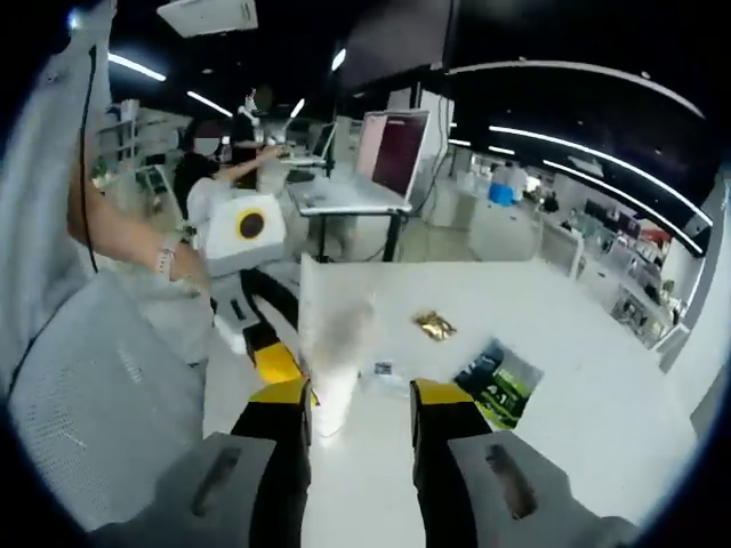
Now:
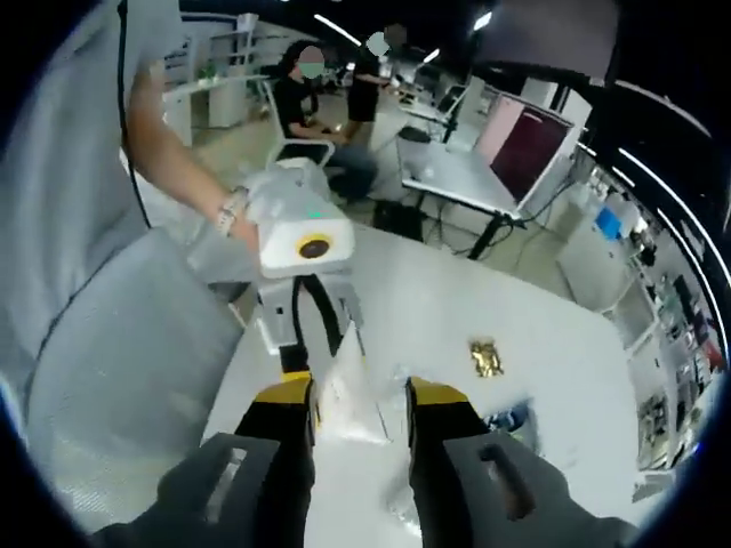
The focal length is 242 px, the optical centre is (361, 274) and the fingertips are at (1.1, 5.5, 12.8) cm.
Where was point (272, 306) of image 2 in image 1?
[226, 301]
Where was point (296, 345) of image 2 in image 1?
[259, 323]
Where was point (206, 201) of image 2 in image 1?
[143, 248]
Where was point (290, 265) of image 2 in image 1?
[234, 252]
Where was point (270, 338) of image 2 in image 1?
[231, 331]
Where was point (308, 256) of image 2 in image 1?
[248, 235]
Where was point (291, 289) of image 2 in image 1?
[240, 282]
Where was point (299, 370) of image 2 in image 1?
[270, 345]
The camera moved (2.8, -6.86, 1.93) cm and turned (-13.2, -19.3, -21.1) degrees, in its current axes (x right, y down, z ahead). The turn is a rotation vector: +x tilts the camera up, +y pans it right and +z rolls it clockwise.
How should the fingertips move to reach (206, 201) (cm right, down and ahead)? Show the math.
In image 1: (143, 248)
Lens distortion: too large to triangulate
Depth by eye ≈ 22.7 cm
Right of the camera ≈ -17.8 cm
Down from the camera ≈ -8.4 cm
Offset = (right, down, depth) − fingertips = (-17.8, -8.4, 22.7) − (1.1, 5.5, 12.8) = (-18.9, -13.9, 9.9) cm
Between the fingers? no
